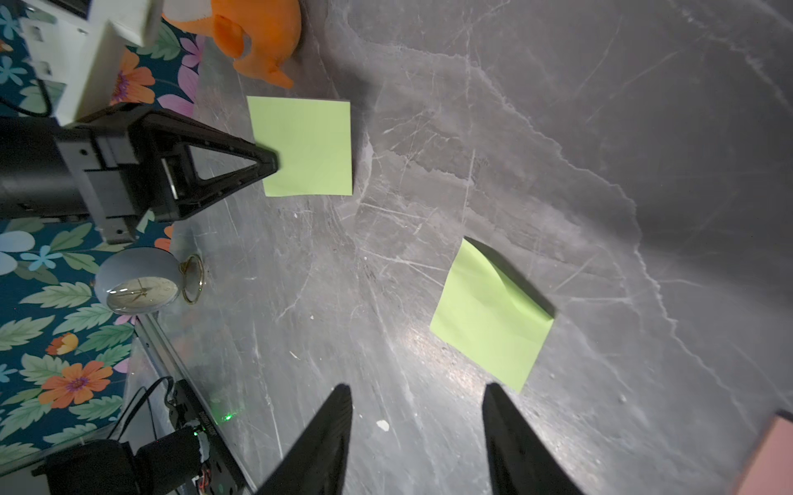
(1) How far forward is the green page near (301, 128), measured from the fingertips along where the gripper points? A rough figure will do.
Solution: 175 mm.
(2) what correction lines the end effector up with the green page near (301, 128)? horizontal and vertical
A rough figure will do.
Solution: Left by 89 mm, up by 64 mm.
